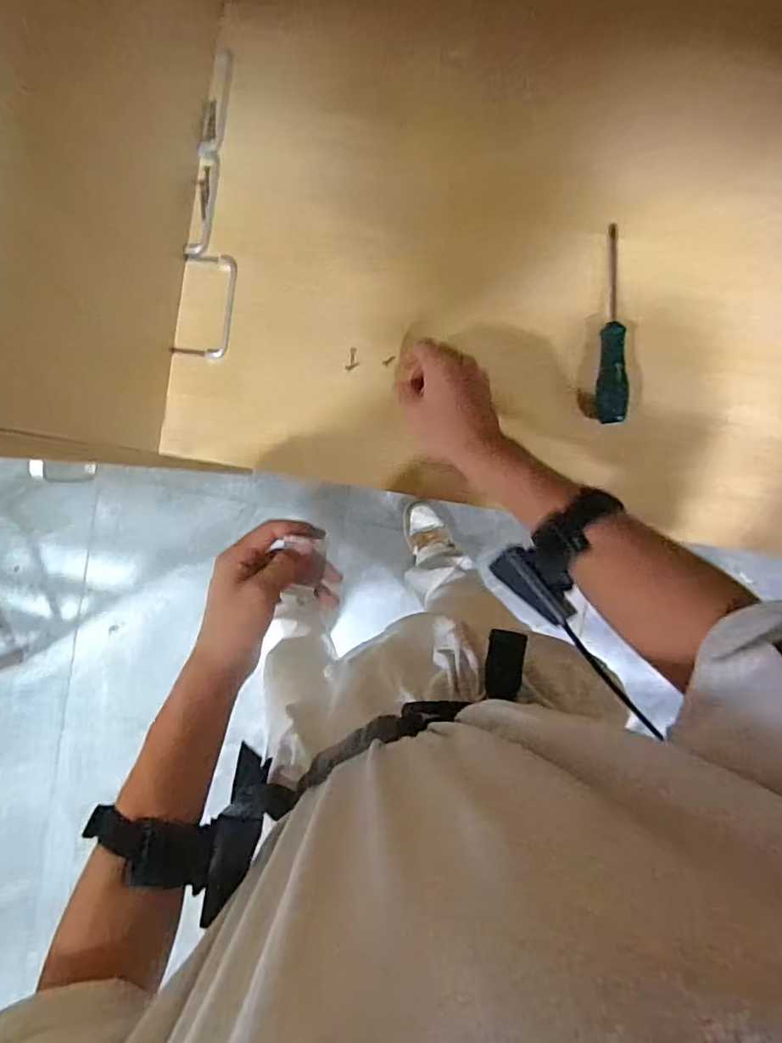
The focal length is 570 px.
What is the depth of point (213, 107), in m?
0.564
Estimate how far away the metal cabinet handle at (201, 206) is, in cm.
58.1
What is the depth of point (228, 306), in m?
0.586
